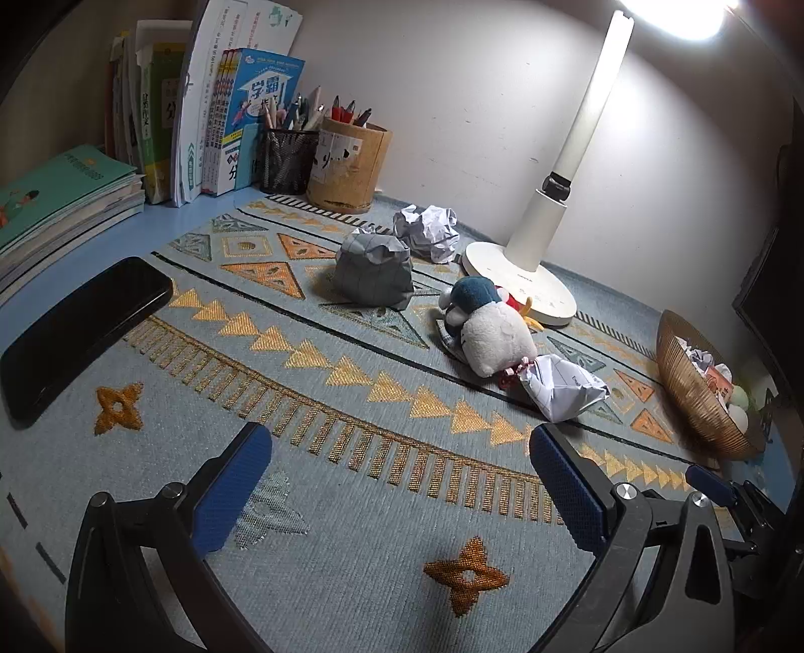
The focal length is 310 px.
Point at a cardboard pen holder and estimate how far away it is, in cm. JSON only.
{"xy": [350, 155], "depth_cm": 32.6}
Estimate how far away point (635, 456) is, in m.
0.20
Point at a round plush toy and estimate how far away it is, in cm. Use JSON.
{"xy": [492, 334], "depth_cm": 20.1}
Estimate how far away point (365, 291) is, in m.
0.23
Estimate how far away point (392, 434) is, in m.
0.16
